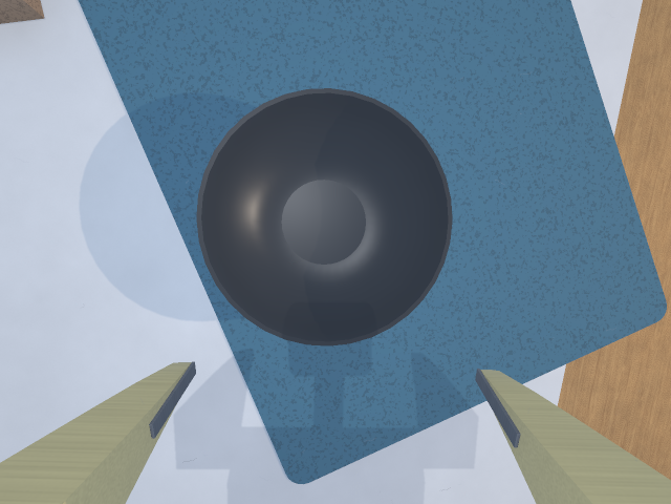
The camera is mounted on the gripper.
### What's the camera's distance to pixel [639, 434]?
~1372 mm

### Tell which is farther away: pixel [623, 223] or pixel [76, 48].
Pixel [623, 223]

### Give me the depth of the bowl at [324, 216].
~269 mm

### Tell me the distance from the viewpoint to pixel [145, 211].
~260 mm

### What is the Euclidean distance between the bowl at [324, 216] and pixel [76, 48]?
~221 mm

